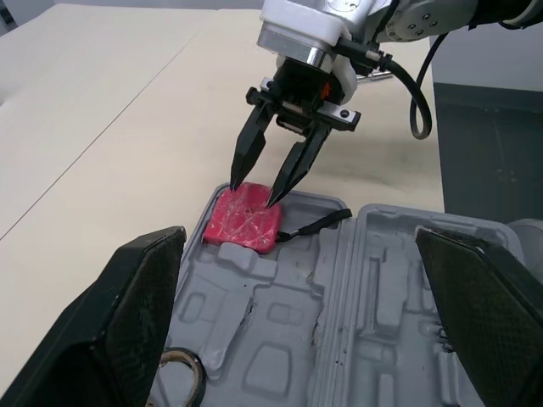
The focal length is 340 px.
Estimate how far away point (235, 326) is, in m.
0.226
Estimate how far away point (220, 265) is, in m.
0.263
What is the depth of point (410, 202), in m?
0.304
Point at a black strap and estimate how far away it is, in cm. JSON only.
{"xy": [336, 216], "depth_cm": 27.3}
